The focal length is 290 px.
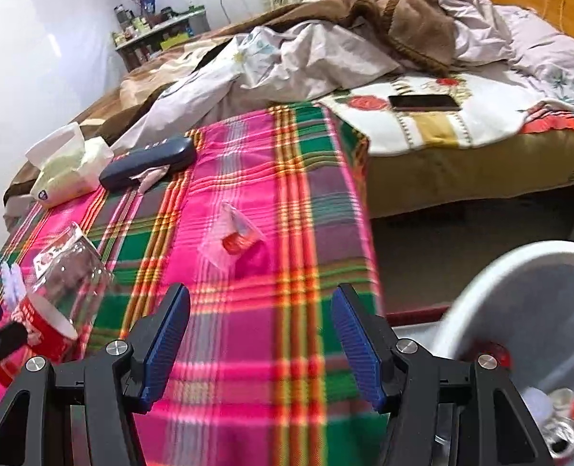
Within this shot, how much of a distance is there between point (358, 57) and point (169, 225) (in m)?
0.632

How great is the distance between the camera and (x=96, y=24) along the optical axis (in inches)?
58.04

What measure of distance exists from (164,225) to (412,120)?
0.472 m

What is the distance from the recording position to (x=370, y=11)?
568 mm

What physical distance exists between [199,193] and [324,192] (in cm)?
12.8

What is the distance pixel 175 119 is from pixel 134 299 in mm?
426

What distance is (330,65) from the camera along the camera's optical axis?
61.4 centimetres

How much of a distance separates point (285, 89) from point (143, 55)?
2.131 metres

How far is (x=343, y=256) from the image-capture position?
0.674 ft

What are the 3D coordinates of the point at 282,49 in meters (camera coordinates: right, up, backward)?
(-0.001, 0.434, -0.601)

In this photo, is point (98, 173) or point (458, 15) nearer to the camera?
point (98, 173)

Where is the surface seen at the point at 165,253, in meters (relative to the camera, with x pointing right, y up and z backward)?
(-0.107, -0.019, -0.245)

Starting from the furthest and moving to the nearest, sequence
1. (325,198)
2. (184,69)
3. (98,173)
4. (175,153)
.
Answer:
(184,69) > (98,173) > (175,153) > (325,198)

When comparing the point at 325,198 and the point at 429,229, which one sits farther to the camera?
the point at 429,229

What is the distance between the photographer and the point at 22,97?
0.978 meters

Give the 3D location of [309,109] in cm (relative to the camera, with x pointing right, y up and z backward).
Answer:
(3.2, 16.0, -35.9)

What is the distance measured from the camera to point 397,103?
547 mm

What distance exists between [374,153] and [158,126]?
41.1cm

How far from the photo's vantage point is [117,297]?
0.730 ft

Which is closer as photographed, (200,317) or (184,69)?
(200,317)

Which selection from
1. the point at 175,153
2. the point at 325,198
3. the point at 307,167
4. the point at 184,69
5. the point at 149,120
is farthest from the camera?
the point at 184,69

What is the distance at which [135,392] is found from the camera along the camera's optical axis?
0.060 meters

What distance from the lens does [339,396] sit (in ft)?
0.468
